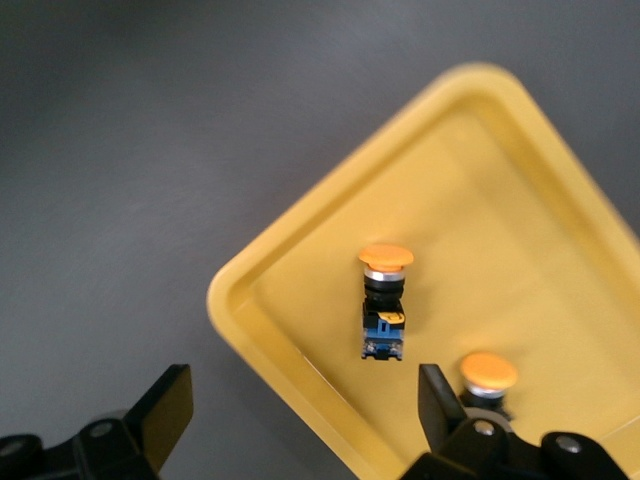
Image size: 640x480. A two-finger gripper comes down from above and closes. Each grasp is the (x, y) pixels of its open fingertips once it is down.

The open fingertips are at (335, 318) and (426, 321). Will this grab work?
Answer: Yes

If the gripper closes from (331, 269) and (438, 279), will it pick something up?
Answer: Yes

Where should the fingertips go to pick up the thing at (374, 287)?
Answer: [[348, 298], [415, 300]]

